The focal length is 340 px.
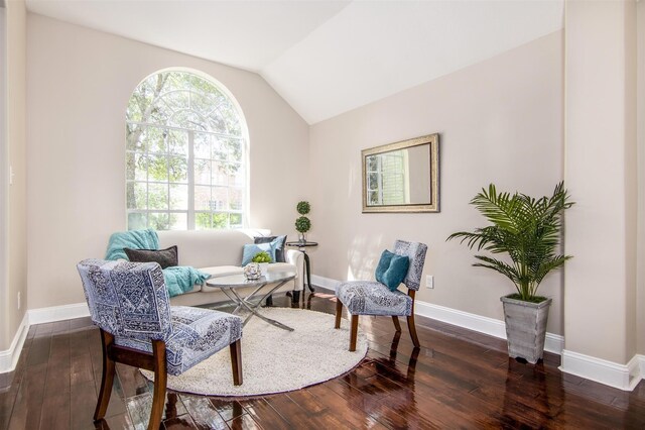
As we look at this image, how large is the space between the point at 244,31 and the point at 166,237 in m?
2.52

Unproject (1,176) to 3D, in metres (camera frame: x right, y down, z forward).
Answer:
(-2.21, -0.27, 2.36)

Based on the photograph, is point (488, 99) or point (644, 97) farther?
point (488, 99)

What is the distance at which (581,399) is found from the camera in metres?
2.06

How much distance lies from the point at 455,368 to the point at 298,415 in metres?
1.21

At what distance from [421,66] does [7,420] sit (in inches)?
165

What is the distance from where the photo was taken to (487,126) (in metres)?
3.20

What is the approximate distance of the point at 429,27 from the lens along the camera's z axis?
323cm

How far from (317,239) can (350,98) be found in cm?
214

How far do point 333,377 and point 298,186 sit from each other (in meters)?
3.56

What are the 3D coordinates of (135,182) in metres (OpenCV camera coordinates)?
(-2.29, -0.40, 4.20)

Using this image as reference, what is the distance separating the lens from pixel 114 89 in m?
3.94

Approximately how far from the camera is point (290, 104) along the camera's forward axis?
5387 millimetres

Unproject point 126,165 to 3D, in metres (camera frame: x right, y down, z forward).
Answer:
(-2.34, -0.59, 4.09)

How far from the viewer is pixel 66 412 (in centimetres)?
190

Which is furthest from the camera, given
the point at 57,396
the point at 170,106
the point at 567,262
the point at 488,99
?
the point at 170,106

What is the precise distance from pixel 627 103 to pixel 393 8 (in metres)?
2.07

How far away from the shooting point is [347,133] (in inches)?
190

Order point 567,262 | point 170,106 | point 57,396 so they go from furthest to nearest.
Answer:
point 170,106 → point 567,262 → point 57,396

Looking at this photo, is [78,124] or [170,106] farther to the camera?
[170,106]

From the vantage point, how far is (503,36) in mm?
2975

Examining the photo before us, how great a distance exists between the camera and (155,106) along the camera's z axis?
437 cm

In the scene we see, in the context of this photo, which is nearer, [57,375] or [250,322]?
[57,375]
